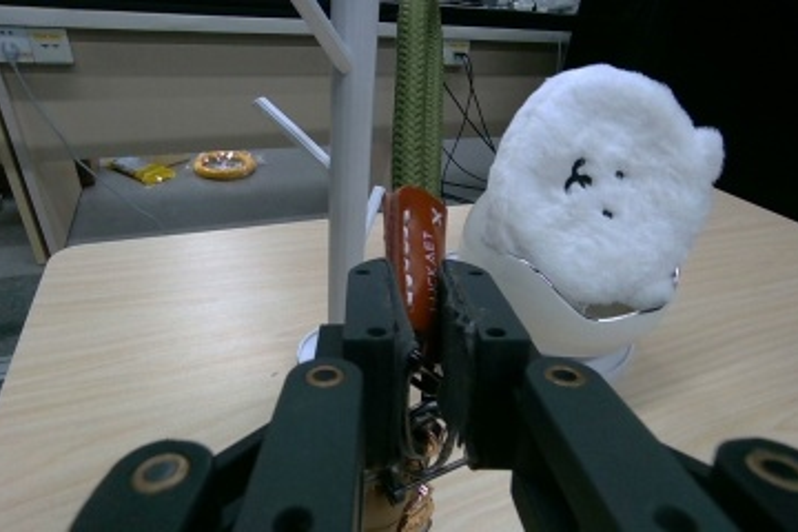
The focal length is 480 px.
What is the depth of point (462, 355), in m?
0.082
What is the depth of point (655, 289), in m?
0.275
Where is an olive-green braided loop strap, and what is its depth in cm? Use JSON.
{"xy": [417, 94], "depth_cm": 13.6}
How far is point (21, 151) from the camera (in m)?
1.254
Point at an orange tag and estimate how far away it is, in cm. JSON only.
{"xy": [415, 258], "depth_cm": 11.4}
